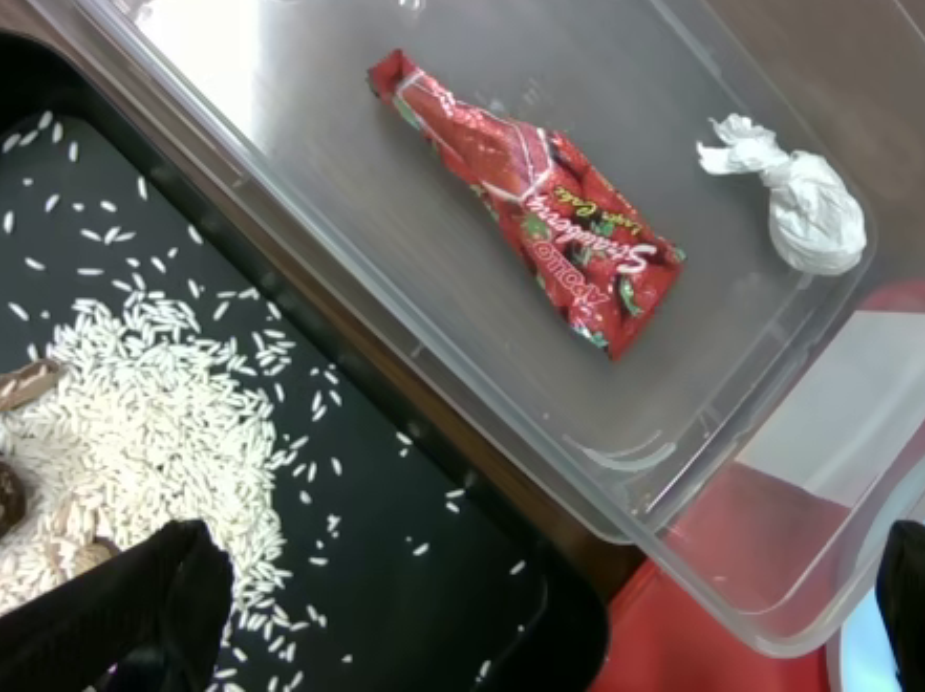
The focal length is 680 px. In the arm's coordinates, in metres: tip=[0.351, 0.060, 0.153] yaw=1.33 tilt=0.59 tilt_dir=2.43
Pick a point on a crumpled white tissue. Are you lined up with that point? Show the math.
Crumpled white tissue: at (796, 198)
Where the gripper would land: (420, 435)
Offset right in the image ≈ 0.144 m
Offset up in the image ≈ 0.095 m
Image right, in the arm's axes = (cos(yaw), sin(yaw)) = (cos(1.33), sin(1.33)) = (0.238, 0.971)
Image up, in the arm's axes = (-sin(yaw), cos(yaw)) = (-0.971, 0.238)
Move = offset right × image right + offset up × image up = 0.144 × (0.238, 0.971) + 0.095 × (-0.971, 0.238) = (-0.058, 0.162) m
Target = tip + move = (0.351, 0.060) + (-0.058, 0.162) = (0.293, 0.222) m
Length of the move = √((-0.058)² + 0.162²) = 0.172 m
Lined up (within 0.02 m)? 0.172 ≥ 0.02, so no
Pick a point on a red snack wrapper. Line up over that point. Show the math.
Red snack wrapper: at (535, 198)
Where the gripper would land: (420, 435)
Offset right in the image ≈ 0.038 m
Offset up in the image ≈ 0.088 m
Image right, in the arm's axes = (cos(yaw), sin(yaw)) = (cos(1.33), sin(1.33)) = (0.238, 0.971)
Image up, in the arm's axes = (-sin(yaw), cos(yaw)) = (-0.971, 0.238)
Move = offset right × image right + offset up × image up = 0.038 × (0.238, 0.971) + 0.088 × (-0.971, 0.238) = (-0.076, 0.058) m
Target = tip + move = (0.351, 0.060) + (-0.076, 0.058) = (0.275, 0.118) m
Length of the move = √((-0.076)² + 0.058²) = 0.096 m
Lined up to begin with (within 0.02 m)? 0.096 ≥ 0.02, so no
